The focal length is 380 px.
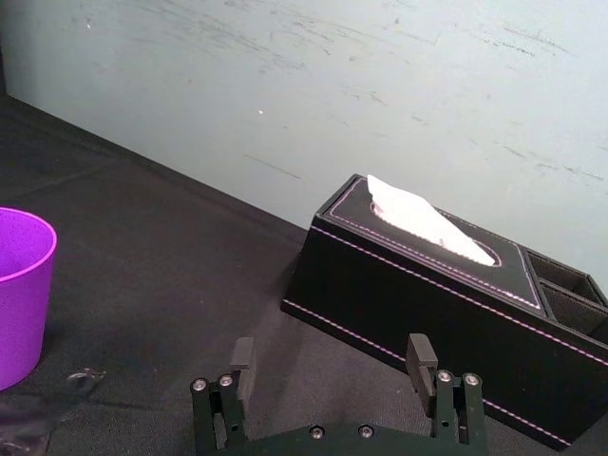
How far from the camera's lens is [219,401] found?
152 millimetres

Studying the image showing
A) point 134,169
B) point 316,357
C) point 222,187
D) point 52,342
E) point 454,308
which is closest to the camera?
point 52,342

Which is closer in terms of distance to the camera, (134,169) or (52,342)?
(52,342)

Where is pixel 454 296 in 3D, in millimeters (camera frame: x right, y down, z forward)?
(100, 43, 255)

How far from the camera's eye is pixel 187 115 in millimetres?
732

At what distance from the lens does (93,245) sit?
12.19 inches

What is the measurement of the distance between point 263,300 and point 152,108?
1.983 ft

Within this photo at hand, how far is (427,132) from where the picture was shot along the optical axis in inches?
23.40

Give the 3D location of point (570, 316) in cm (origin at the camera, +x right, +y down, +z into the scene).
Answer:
(22.3, 7.0, 31.5)

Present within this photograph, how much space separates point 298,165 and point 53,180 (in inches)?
15.95

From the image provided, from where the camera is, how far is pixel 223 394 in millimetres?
149

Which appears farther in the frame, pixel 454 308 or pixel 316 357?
pixel 316 357

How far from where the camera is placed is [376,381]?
28.0cm

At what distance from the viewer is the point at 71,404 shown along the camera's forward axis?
199 millimetres

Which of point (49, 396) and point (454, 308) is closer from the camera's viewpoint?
point (49, 396)

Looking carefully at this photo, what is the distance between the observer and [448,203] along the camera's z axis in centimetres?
62.6

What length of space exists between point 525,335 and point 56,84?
38.89 inches

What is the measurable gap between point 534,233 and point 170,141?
69.7 centimetres

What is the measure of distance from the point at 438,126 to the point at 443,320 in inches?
16.13

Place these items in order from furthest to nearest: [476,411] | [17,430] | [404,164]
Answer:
1. [404,164]
2. [17,430]
3. [476,411]

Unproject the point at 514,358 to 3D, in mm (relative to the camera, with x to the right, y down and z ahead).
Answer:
(143, 86, 257)

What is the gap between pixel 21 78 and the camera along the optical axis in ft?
2.78

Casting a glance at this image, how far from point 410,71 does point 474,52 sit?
0.297ft
